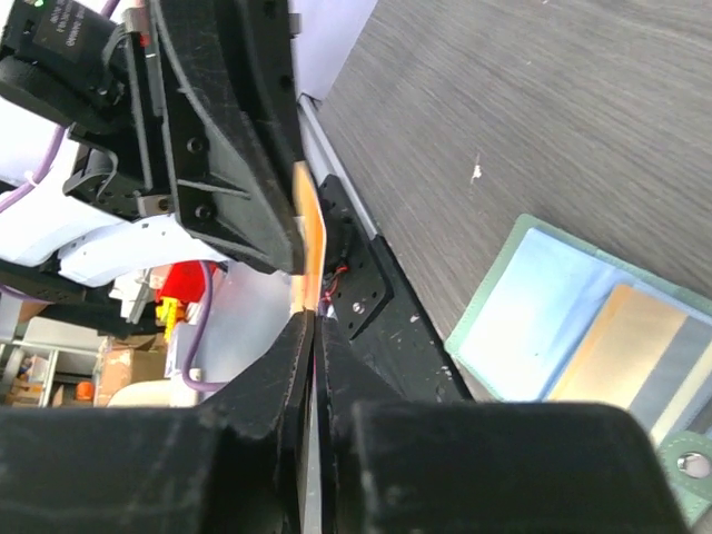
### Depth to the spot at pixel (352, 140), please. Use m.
0.542 metres

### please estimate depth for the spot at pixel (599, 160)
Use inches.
11.3 inches

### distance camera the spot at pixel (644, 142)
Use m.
0.267 metres

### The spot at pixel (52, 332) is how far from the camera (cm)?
387.3 centimetres

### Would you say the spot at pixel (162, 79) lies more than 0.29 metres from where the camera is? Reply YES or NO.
NO

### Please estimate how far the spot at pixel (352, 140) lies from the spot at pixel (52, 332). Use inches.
167.8 inches

